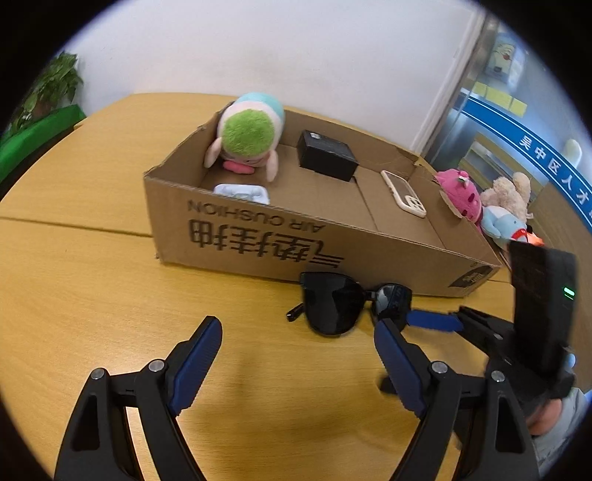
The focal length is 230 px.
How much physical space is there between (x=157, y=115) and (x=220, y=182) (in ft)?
1.32

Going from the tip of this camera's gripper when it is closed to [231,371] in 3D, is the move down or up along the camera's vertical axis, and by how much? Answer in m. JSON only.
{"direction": "down", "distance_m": 0.055}

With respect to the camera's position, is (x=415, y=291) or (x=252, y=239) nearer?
(x=252, y=239)

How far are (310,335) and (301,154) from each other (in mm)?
341

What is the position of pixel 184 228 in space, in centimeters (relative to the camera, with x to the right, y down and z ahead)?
(-8.8, -2.2, 16.6)

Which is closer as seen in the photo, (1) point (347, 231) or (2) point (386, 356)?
(2) point (386, 356)

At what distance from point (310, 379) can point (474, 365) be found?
0.25 m

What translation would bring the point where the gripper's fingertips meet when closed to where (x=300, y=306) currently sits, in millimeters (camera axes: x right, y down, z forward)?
(5, 13, 82)

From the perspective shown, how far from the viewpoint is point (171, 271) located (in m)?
0.20

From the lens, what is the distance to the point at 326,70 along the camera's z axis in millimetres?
682

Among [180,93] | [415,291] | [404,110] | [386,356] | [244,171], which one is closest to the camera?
[386,356]

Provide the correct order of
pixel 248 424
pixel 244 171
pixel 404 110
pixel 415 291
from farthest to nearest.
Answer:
pixel 404 110 > pixel 244 171 > pixel 415 291 > pixel 248 424

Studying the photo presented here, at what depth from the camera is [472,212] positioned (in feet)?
1.46

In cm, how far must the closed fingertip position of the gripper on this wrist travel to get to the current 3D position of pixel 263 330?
7.3

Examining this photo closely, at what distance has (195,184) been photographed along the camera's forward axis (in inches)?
10.60

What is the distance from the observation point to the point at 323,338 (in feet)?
0.66

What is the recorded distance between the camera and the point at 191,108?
0.53m

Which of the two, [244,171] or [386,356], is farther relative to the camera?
[244,171]

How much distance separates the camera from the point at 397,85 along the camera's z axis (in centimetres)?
71.4

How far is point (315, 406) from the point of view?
15.7cm

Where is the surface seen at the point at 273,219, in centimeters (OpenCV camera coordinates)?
(-1.6, -2.6, 16.1)

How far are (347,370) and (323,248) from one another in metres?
0.11

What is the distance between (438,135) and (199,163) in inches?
44.12

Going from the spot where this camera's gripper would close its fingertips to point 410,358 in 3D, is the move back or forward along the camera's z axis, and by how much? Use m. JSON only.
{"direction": "back", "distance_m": 0.050}

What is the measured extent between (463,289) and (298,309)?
0.25 m

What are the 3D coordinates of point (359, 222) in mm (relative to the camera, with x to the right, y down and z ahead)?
(99, -53, 344)

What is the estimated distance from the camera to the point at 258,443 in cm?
12.5
